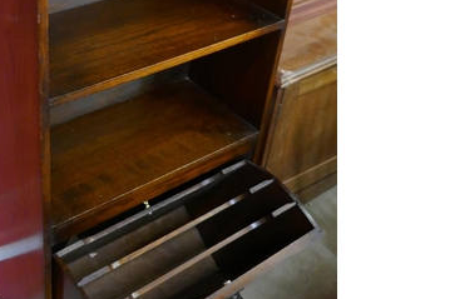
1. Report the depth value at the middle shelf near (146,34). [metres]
1.60 meters
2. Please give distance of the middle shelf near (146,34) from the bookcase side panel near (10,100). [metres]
0.26 meters
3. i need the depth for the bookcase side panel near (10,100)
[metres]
1.51 meters
